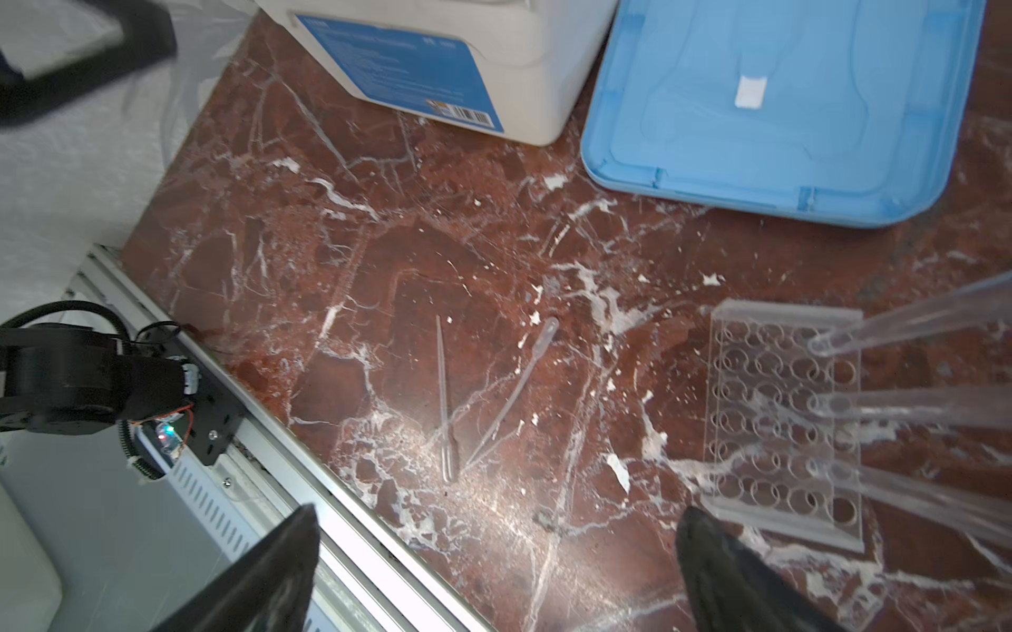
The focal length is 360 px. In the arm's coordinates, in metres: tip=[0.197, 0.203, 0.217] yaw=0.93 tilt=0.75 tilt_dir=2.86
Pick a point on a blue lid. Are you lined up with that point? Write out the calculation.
Blue lid: pixel (788, 108)
Spot straight below the gripper: (569, 443)
Error right in the picture ≈ 0.185 m
Error up in the picture ≈ 0.243 m
Picture right, in the arm's axes = (cos(yaw), sin(yaw)) = (cos(0.93), sin(0.93)) = (0.598, 0.802)
Picture up, in the arm's axes = (-sin(yaw), cos(yaw)) = (-0.802, 0.598)
Move = error right * picture right + error up * picture up = 0.185 * (0.598, 0.802) + 0.243 * (-0.802, 0.598) = (-0.084, 0.294) m
Target = tip + move = (0.197, 0.203) + (-0.084, 0.294) = (0.113, 0.497) m
Length of the move = sqrt((-0.084)^2 + 0.294^2) = 0.306 m
Lined up (within 0.02 m)? 0.306 >= 0.02, so no
